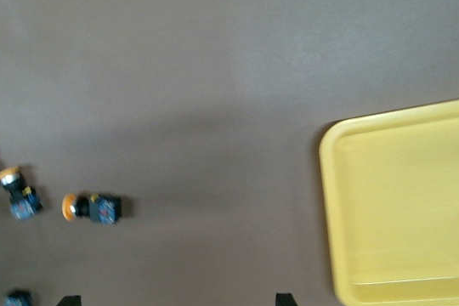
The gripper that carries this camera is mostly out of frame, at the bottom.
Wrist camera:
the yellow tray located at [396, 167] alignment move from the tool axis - right: 0.262m; up: 0.048m
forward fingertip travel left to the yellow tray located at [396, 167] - 0.257m
